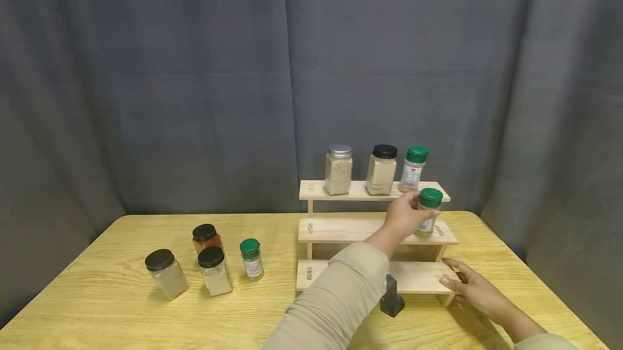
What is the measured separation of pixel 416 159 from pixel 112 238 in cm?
72.7

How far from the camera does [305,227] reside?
0.480 meters

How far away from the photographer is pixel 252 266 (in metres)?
0.474

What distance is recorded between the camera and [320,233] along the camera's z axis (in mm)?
462

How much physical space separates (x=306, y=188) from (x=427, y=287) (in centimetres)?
29.6

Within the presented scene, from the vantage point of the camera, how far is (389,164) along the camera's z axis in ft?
1.445

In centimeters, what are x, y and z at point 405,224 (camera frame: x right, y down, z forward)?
(14.5, 8.3, 37.1)

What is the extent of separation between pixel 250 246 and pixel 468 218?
57.7cm

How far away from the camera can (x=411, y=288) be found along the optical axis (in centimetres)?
42.7

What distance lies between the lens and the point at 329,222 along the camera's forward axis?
483mm

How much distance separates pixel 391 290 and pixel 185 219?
553 mm

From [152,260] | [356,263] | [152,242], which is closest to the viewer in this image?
[356,263]

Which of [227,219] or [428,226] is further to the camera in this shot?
[227,219]

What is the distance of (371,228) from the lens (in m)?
0.464

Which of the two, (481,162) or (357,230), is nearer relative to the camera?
(357,230)

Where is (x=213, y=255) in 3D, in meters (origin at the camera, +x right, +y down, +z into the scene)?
(-0.169, 0.157, 0.431)

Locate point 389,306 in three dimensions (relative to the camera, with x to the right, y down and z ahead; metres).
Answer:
(0.106, 0.191, 0.322)

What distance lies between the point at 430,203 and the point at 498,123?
31.5cm

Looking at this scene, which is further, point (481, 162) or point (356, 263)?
point (481, 162)

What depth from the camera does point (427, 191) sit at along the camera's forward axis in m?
0.424

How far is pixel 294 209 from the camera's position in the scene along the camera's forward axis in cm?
66.6

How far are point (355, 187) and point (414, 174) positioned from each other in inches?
4.58

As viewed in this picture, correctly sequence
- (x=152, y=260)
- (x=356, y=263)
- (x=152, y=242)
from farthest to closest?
1. (x=152, y=242)
2. (x=152, y=260)
3. (x=356, y=263)
